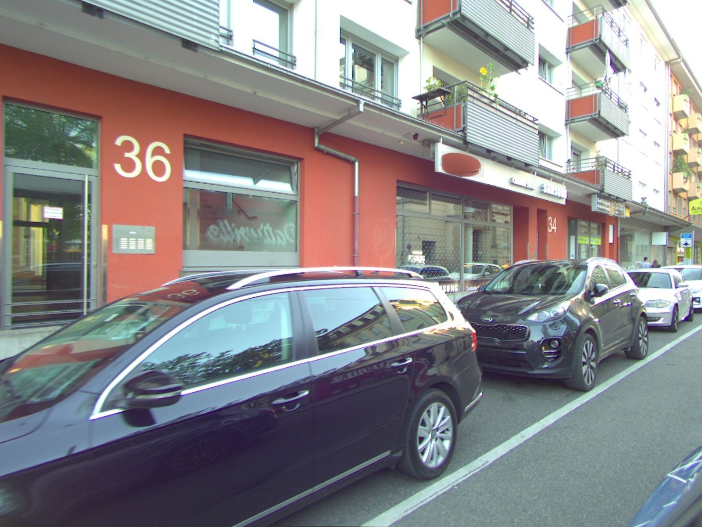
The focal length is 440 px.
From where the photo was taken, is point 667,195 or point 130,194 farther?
point 667,195

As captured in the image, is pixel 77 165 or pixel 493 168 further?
pixel 493 168

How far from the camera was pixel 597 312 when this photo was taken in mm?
5717

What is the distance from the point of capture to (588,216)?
789 inches

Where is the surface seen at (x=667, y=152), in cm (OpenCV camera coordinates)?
(2217, -751, 3153)

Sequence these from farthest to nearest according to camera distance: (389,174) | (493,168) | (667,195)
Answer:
(667,195), (493,168), (389,174)

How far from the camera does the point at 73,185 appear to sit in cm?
573

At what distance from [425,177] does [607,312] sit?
5873 millimetres

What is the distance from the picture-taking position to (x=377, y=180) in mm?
9802

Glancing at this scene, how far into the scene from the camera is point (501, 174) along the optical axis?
1139cm

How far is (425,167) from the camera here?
11.1m

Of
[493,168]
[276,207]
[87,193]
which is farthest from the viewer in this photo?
[493,168]

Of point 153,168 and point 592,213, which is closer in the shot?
point 153,168

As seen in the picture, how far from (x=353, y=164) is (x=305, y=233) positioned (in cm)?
195

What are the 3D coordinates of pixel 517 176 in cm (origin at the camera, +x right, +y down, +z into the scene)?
(451, -228, 1202)

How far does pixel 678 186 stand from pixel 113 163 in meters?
39.5

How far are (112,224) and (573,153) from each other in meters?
18.8

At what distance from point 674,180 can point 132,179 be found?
125 ft

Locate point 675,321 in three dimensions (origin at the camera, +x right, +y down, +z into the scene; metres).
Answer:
(7.22, 1.23, 10.07)

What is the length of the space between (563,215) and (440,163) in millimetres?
10374

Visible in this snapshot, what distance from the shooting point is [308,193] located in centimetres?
842

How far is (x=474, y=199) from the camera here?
15433mm

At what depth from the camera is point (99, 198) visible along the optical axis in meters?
5.91
